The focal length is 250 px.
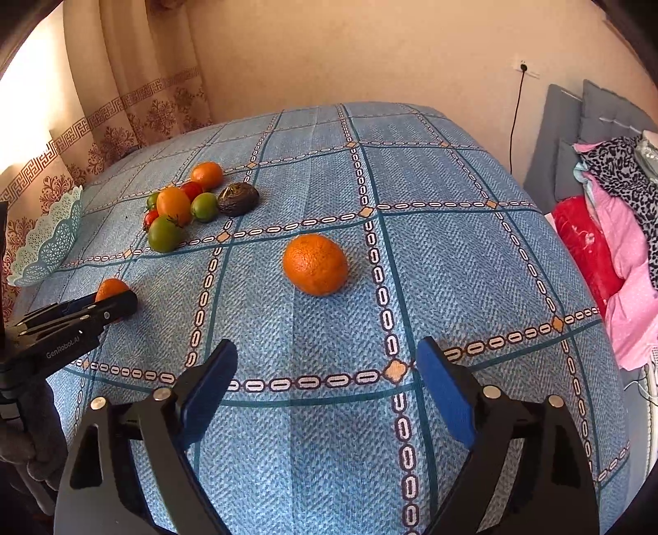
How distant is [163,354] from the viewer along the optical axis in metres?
0.145

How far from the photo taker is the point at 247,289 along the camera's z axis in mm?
174

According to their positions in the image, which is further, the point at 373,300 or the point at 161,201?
the point at 161,201

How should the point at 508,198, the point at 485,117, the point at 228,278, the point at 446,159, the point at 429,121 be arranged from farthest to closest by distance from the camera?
the point at 485,117 → the point at 429,121 → the point at 446,159 → the point at 508,198 → the point at 228,278

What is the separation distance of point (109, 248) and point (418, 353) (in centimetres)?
33.9

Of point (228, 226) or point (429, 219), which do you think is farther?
point (228, 226)

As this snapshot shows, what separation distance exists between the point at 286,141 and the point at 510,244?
304mm

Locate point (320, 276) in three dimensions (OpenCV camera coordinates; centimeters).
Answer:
(-0.3, 0.3, 14.0)

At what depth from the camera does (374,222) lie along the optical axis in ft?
0.637

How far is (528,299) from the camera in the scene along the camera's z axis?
0.134m

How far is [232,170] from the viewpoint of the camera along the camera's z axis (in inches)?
11.45

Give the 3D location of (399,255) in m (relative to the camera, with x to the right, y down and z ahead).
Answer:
(0.050, -0.011, 0.170)

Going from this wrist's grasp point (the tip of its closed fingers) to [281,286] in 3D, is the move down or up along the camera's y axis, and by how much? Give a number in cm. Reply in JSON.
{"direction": "up", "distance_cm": 2.6}

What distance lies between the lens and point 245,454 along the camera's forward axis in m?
0.105

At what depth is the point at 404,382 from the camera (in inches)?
4.75

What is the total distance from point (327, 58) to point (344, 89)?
0.166m

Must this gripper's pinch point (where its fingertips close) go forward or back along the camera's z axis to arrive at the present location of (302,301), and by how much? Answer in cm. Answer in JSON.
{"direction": "forward", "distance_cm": 3.2}

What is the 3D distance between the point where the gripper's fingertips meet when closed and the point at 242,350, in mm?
58

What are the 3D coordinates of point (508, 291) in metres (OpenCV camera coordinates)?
(0.124, 0.014, 0.140)

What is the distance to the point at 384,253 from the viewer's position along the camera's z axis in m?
0.173

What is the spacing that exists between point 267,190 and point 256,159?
3.27 inches

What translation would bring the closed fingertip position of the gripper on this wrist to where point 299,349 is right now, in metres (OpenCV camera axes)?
(-0.017, 0.008, 0.011)

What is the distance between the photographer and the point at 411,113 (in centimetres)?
35.1

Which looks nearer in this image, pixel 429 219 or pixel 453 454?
pixel 453 454

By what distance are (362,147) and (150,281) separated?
0.269 meters

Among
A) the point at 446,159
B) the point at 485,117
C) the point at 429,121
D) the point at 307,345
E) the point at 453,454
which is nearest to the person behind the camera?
the point at 453,454

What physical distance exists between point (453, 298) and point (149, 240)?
0.833 ft
